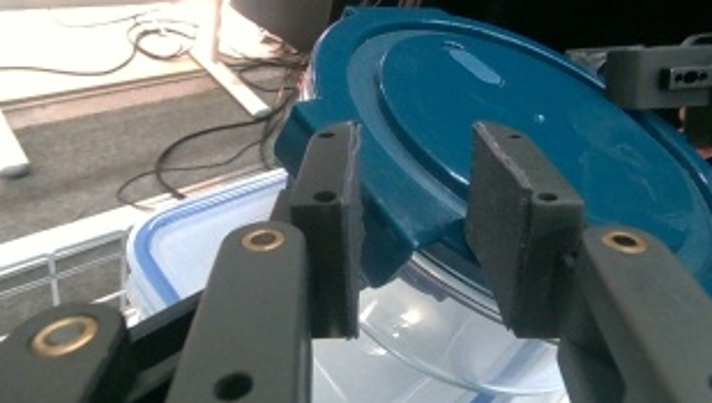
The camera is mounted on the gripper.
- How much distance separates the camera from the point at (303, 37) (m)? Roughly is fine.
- It's 1.98 m away.
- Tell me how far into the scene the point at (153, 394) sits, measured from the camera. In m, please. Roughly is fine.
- It's about 0.07 m away.
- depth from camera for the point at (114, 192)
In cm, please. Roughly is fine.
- 139 cm.
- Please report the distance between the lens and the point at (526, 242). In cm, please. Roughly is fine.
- It's roughly 8 cm from the lens.
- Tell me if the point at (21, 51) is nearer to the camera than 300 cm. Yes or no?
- Yes.
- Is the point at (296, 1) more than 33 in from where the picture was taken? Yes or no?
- Yes.
